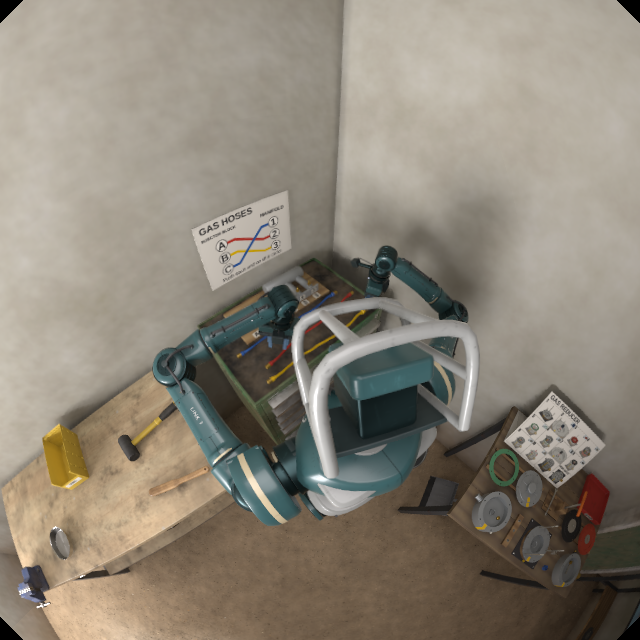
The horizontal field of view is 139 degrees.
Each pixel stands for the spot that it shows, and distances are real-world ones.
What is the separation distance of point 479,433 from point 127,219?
6.291 feet

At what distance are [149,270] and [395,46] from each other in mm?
1159

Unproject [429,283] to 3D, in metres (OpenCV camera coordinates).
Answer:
(0.336, -0.112, 0.756)

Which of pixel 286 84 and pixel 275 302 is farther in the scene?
pixel 286 84

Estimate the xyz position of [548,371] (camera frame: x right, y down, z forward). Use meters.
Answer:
(0.908, 0.205, 0.753)

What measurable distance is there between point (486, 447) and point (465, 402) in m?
1.461

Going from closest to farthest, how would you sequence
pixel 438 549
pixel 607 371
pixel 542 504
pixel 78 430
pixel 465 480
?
pixel 607 371, pixel 542 504, pixel 78 430, pixel 438 549, pixel 465 480

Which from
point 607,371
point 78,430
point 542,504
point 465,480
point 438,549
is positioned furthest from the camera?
point 465,480

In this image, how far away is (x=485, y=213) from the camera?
2.302 ft

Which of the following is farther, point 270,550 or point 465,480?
point 465,480

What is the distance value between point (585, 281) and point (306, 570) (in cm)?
196.6

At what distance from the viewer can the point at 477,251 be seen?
2.635 feet

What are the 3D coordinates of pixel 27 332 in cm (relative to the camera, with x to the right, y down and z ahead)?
(-96.5, 4.1, 47.6)

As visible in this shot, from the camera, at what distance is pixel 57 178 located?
1.198 feet

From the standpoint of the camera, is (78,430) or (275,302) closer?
(275,302)

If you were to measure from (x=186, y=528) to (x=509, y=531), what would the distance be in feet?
5.274

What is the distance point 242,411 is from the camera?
1778mm

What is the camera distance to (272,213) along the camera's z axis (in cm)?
100.2

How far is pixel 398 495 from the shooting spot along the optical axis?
140.5 centimetres

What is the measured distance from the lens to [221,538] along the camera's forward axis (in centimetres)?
118.6

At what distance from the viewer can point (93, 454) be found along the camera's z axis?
0.714 metres

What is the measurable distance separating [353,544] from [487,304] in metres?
1.551

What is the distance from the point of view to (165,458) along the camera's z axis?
0.766 meters
